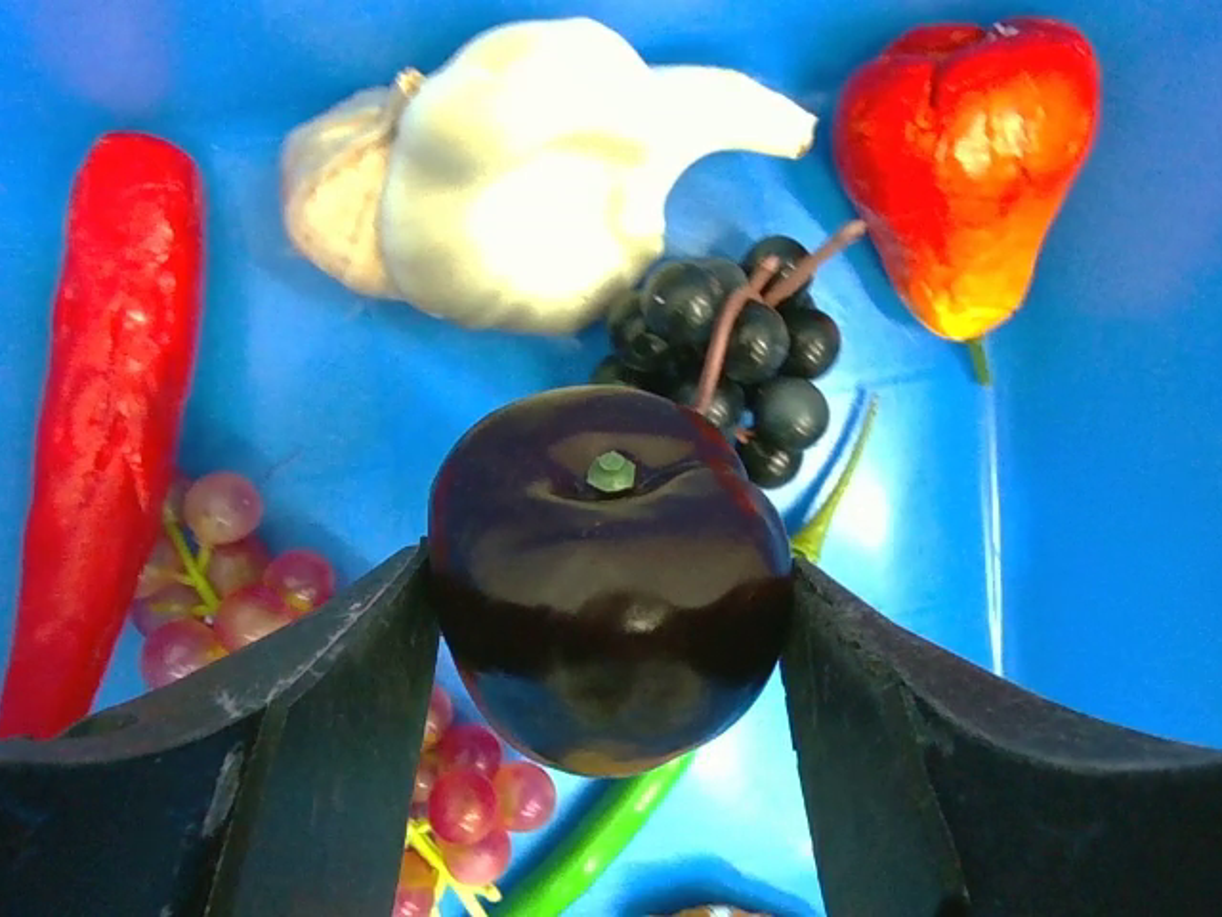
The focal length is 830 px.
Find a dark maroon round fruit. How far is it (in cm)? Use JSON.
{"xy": [608, 577], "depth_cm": 11.5}
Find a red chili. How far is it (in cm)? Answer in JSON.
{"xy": [130, 268], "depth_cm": 18.4}
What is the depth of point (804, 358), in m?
0.20
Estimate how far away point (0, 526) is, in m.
0.17
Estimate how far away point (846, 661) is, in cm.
10.2
